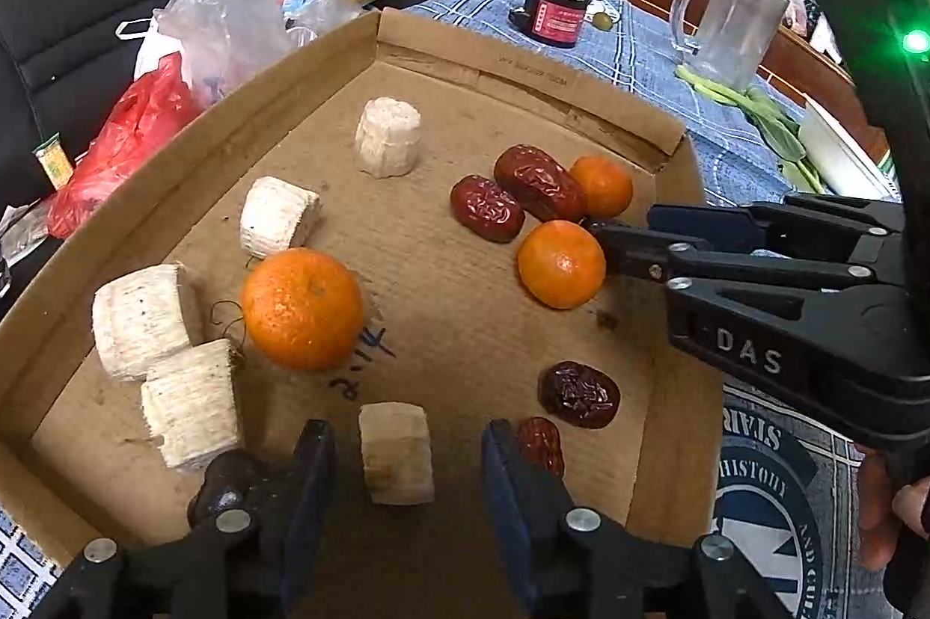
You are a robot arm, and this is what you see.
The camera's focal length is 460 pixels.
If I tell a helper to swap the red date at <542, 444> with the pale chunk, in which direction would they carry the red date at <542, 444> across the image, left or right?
Left
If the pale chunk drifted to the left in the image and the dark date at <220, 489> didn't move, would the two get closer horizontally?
Yes
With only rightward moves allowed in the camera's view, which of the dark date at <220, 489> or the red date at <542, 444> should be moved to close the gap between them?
The dark date
